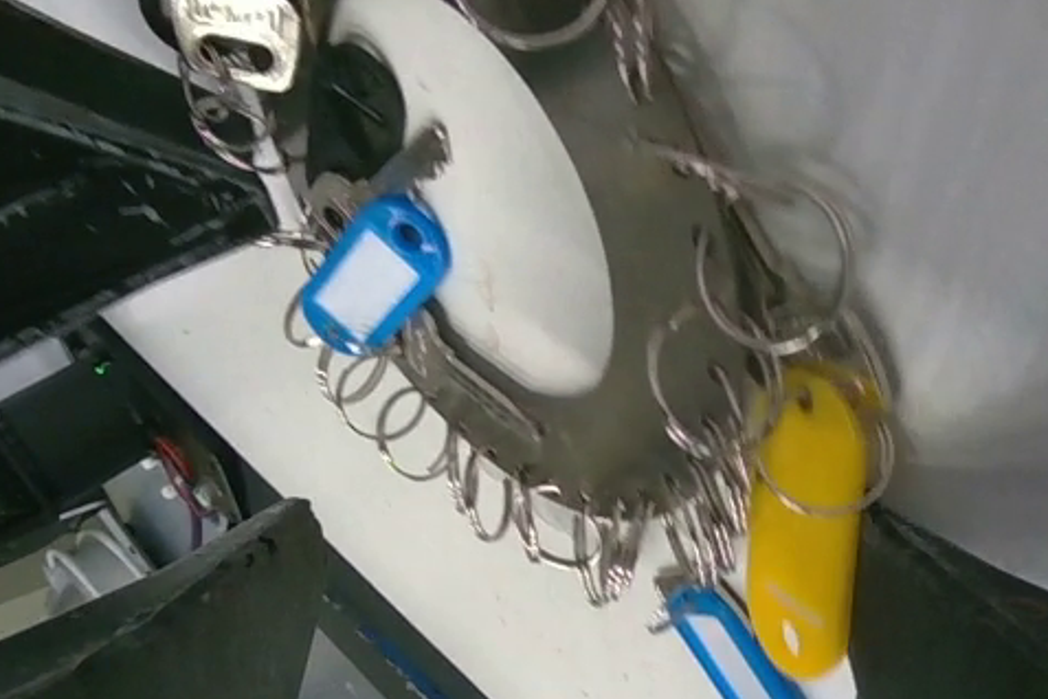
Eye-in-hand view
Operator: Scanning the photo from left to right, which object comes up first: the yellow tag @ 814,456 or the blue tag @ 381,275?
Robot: the blue tag
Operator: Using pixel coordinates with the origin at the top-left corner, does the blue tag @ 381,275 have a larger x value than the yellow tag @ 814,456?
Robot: no
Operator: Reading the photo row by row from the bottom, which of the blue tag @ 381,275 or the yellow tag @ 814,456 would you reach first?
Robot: the yellow tag
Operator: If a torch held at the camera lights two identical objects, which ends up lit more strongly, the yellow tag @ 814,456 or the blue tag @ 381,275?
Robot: the yellow tag
